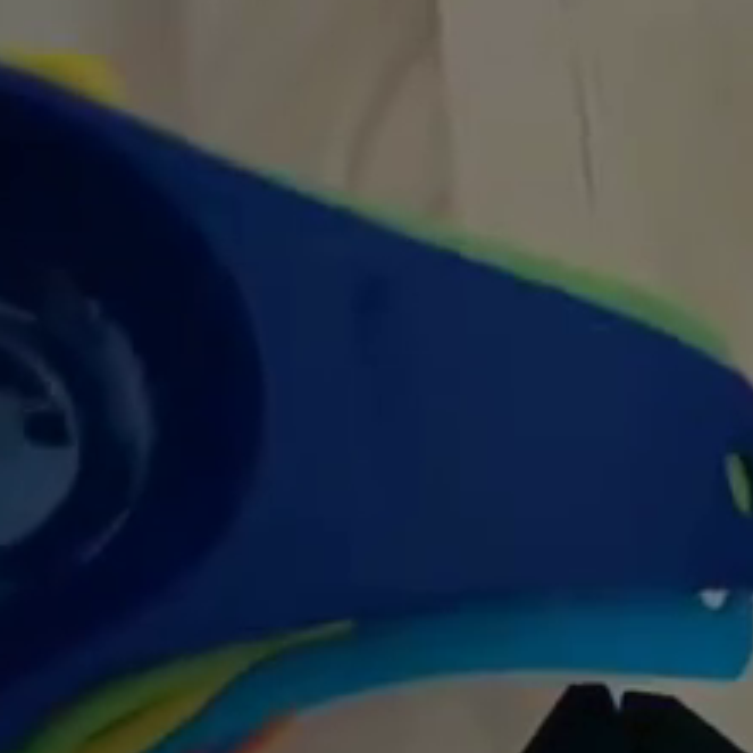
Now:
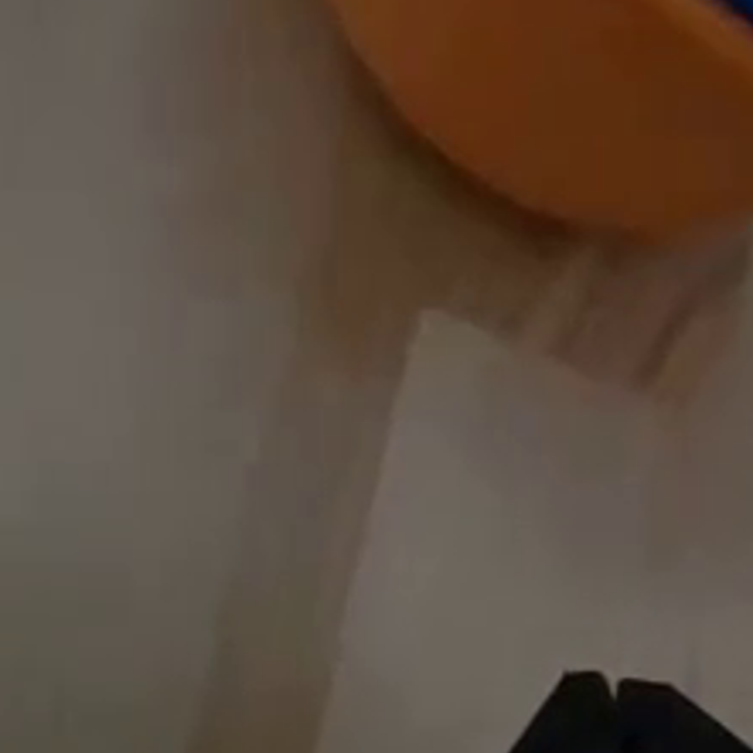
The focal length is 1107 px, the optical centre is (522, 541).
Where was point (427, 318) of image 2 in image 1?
hidden
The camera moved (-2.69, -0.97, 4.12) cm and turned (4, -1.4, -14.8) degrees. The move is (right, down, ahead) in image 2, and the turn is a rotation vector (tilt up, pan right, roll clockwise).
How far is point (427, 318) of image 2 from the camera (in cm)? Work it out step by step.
Same point in image 1: hidden, so can't triangulate
Estimated depth ≈ 13.5 cm
